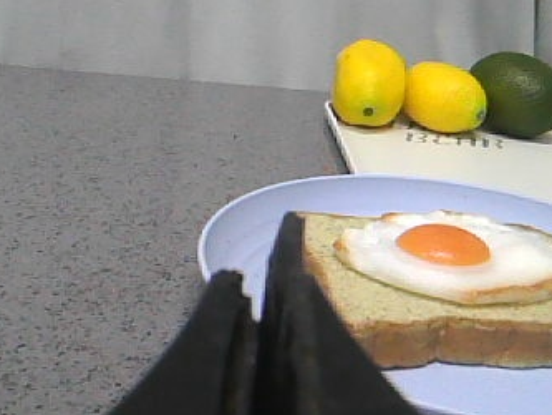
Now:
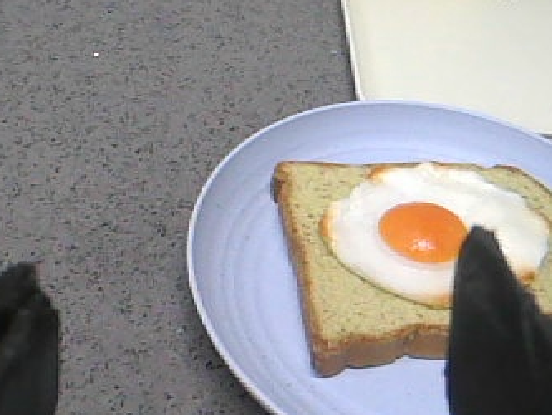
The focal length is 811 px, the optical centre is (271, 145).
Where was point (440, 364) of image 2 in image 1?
[477, 369]
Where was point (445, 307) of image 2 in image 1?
[475, 304]
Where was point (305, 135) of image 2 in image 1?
[313, 199]
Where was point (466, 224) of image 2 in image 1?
[486, 242]
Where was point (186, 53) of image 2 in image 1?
[189, 168]
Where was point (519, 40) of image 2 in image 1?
[511, 172]
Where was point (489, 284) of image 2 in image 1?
on the gripper
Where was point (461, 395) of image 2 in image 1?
on the gripper
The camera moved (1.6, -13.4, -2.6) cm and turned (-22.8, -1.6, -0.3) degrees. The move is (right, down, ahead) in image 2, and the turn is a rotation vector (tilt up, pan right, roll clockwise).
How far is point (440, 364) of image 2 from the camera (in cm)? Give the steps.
In image 1: (477, 369)
Lens distortion: small
Without the rotation = (477, 369) rotated by (22.8, 1.6, 0.3) degrees = (495, 42)
Shift in y = 42 - 364 = -322 px
Pixels from centre = 42 - 145 = -103 px
Depth = (focal length * move down - pixels from centre * move ahead) / shift = (811 * (-13.4) - (-103) * (-2.6)) / (-322) = (-10867.4 - 267.8) / (-322) = -11135.2 / (-322) = 34.6 cm
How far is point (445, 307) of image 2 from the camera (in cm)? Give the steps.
In image 1: (475, 304)
Lens distortion: small
Without the rotation = (475, 304) rotated by (22.8, 1.6, 0.3) degrees = (500, -22)
Shift in y = -22 - 307 = -329 px
Pixels from centre = -22 - 145 = -167 px
Depth = (focal length * move down - pixels from centre * move ahead) / shift = (811 * (-13.4) - (-167) * (-2.6)) / (-329) = (-10867.4 - 434.2) / (-329) = -11301.6 / (-329) = 34.4 cm
